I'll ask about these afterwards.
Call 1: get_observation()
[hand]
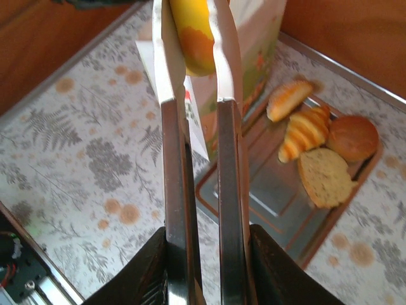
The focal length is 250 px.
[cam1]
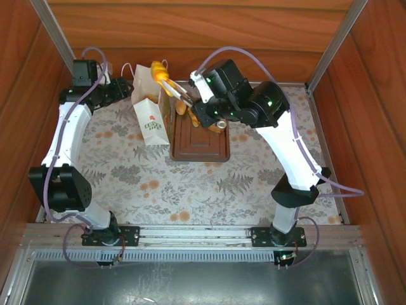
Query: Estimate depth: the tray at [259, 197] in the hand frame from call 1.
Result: 48.9 cm.
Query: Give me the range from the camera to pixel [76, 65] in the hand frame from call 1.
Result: 62.3 cm.
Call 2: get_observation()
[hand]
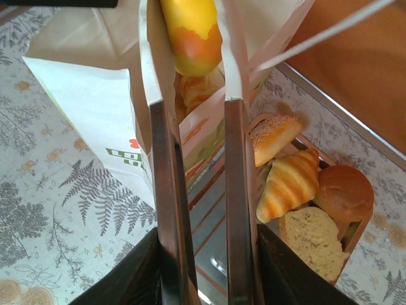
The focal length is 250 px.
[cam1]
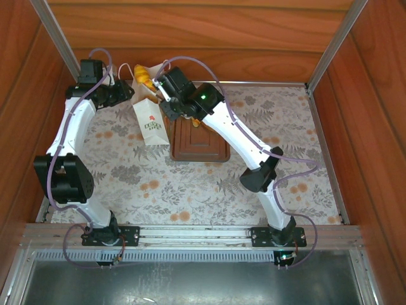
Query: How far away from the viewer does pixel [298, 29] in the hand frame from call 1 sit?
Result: 60.7 cm.
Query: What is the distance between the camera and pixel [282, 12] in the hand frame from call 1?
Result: 37.2 cm.
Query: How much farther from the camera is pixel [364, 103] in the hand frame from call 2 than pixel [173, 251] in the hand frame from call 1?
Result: 39.2 cm.
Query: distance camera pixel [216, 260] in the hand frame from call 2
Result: 36.5 cm.
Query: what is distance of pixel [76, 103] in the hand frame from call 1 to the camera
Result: 58.5 cm.
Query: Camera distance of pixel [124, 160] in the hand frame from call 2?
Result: 27.7 cm.
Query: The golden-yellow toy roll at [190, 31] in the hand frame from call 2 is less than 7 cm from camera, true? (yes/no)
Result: No.
